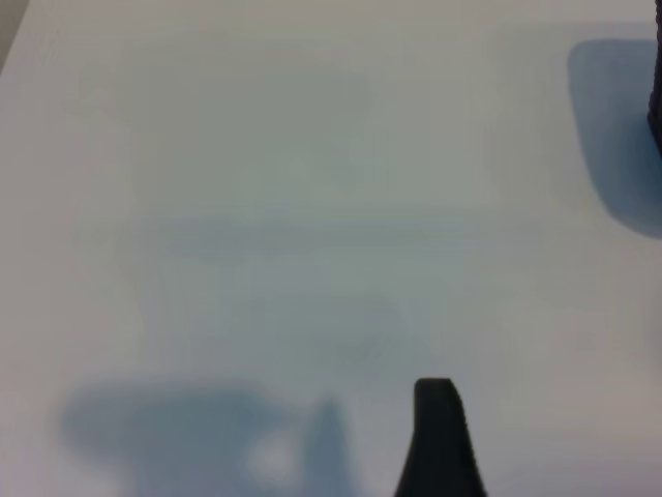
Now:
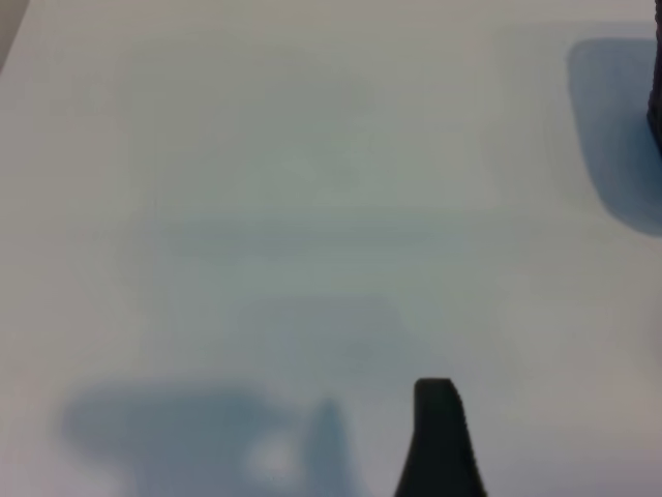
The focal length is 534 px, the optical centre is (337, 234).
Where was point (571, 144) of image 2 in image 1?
[571, 145]
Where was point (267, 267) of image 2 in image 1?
[267, 267]
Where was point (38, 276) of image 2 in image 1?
[38, 276]
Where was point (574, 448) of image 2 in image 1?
[574, 449]
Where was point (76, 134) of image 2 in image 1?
[75, 133]
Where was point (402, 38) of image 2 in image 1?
[403, 40]
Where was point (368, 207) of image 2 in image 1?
[368, 207]
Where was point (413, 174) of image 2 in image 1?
[413, 175]
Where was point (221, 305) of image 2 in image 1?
[221, 305]
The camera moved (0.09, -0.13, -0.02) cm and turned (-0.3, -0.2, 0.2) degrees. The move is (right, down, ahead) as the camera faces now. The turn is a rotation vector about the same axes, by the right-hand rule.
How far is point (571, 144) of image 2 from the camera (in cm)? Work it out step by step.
In image 1: (571, 145)
Lens distortion: small
Corrected for the turn = (571, 145) rotated by (0.3, 0.2, -0.2) degrees = (573, 141)
Parallax in y = 141 - 144 = -3 px, too small to triangulate
Depth: about 32.6 cm
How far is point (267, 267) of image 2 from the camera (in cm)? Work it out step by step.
In image 1: (267, 267)
Lens distortion: small
Corrected for the turn = (267, 267) rotated by (0.3, 0.2, -0.2) degrees = (269, 264)
Parallax in y = 264 - 267 = -3 px, too small to triangulate
Depth: about 28.2 cm
